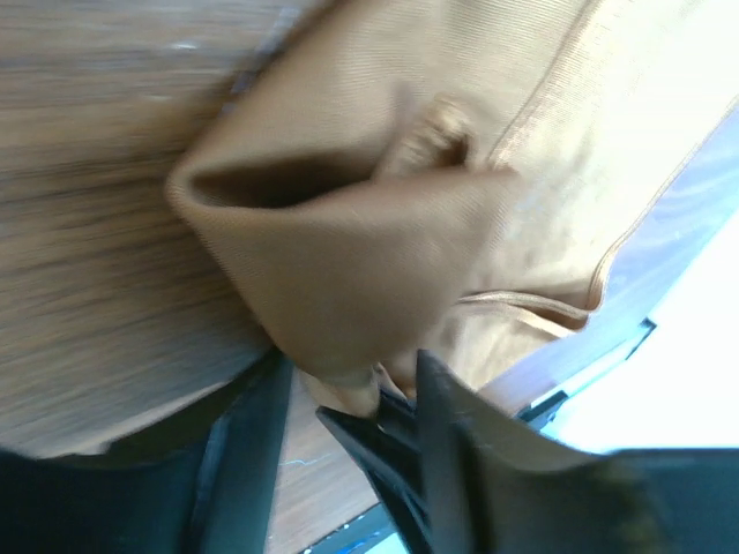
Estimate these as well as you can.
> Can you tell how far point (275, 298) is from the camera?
roughly 4.0 inches
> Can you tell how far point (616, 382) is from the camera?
roughly 26.8 inches
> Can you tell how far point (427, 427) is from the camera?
roughly 4.4 inches
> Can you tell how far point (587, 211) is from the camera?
roughly 8.7 inches
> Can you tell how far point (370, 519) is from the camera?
roughly 14.7 inches
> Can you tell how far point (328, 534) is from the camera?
roughly 13.3 inches
